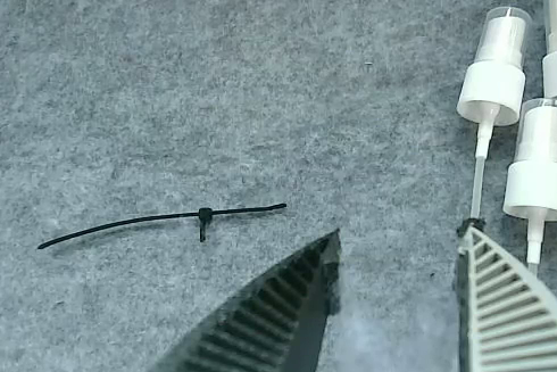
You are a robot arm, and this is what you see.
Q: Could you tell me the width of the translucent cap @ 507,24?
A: To grasp the translucent cap @ 507,24, the gripper must open about 15 mm.
